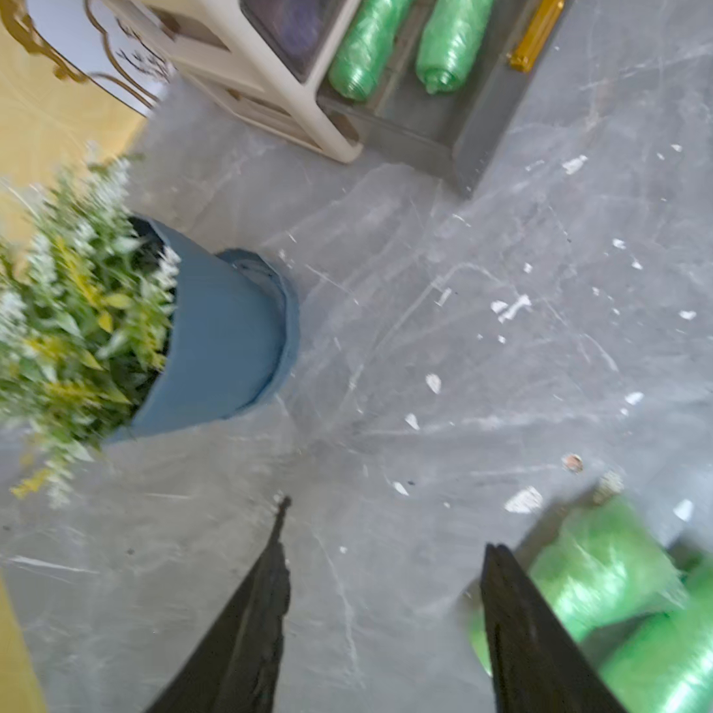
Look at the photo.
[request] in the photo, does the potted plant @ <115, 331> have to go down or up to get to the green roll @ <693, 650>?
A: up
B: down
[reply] B
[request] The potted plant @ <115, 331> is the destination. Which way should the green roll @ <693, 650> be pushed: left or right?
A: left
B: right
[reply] A
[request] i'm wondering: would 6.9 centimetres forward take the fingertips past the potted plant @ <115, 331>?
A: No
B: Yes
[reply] A
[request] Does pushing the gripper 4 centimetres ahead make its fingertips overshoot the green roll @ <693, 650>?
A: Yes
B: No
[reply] B
